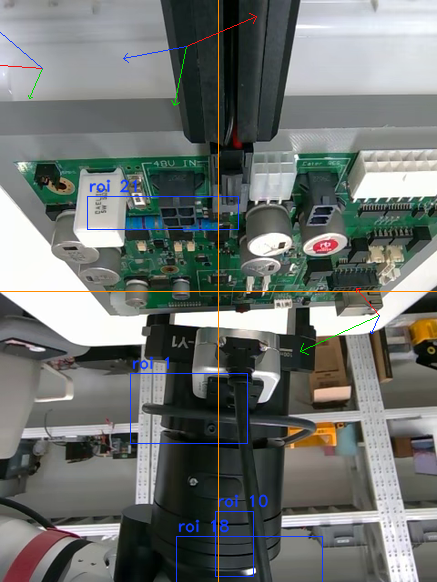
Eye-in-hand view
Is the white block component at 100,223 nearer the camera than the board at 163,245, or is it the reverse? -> white block component
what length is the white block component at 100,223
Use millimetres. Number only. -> 25
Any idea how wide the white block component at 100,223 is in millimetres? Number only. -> 16
